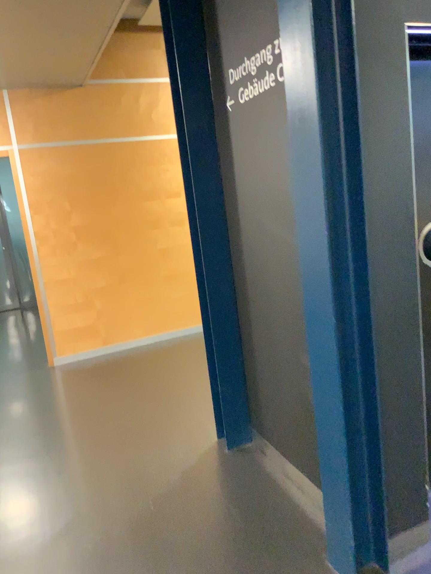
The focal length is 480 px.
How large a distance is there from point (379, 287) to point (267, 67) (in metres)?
0.94

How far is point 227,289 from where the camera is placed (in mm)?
2594

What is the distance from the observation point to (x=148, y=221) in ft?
16.0

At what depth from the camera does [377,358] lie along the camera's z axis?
169 cm

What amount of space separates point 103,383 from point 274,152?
8.66 feet

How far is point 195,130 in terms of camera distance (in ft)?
7.87

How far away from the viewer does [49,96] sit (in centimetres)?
436

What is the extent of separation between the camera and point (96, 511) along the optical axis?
2.27 m

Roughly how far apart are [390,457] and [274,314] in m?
0.76

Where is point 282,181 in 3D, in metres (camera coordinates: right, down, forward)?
(0.28, -0.40, 1.92)

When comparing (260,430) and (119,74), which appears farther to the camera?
(119,74)

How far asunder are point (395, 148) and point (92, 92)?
367 cm

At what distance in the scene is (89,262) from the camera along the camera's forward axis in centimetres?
470

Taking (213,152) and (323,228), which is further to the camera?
(213,152)

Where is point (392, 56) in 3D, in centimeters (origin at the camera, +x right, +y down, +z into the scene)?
(58, -73, 154)

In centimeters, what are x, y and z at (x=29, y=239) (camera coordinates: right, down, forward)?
(-173, -38, 445)

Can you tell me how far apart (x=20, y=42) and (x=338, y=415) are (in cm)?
305

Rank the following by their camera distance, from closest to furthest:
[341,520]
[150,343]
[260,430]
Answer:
[341,520], [260,430], [150,343]

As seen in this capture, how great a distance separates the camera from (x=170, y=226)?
16.3 feet

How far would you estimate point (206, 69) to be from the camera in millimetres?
2334

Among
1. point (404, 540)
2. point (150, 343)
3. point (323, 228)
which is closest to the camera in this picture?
point (323, 228)

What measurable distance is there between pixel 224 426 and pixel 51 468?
3.32ft

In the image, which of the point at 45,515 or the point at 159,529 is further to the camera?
the point at 45,515
